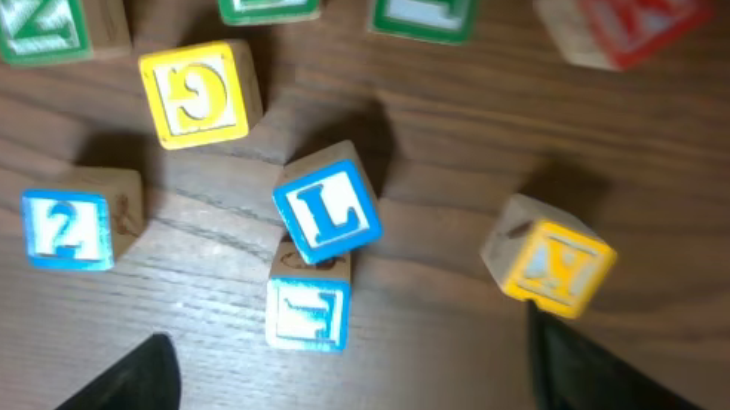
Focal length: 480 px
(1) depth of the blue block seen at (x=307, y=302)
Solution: 17.5 cm
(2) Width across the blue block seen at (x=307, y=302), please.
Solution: 2.9 cm
